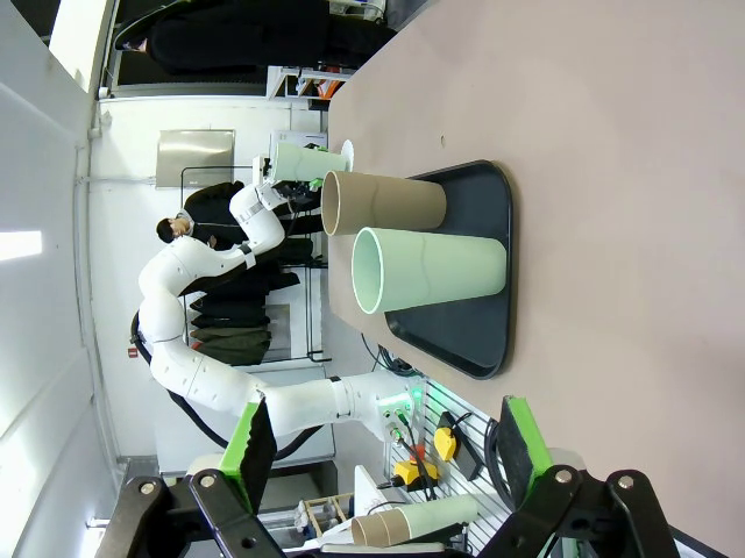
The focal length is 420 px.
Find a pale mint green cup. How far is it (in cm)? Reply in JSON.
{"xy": [402, 267], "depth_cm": 39.2}
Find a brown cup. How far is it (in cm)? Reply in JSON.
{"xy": [357, 200], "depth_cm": 50.7}
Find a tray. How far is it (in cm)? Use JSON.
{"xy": [463, 334], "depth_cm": 54.9}
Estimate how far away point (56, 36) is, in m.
2.688
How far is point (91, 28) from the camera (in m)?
2.846
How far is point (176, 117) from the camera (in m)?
3.652
